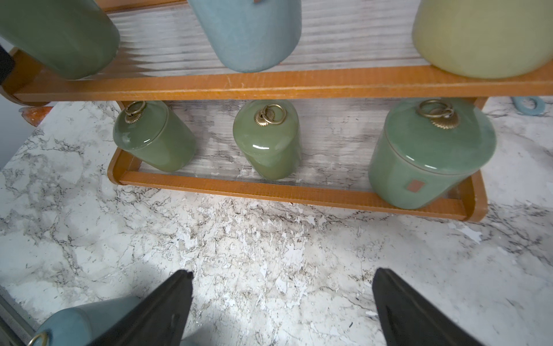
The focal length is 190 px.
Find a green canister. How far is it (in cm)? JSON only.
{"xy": [265, 127], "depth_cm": 19.7}
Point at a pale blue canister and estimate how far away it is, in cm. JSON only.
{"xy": [252, 30], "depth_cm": 12.4}
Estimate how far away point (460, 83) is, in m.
0.114
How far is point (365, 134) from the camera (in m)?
0.284
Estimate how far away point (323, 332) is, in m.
0.212
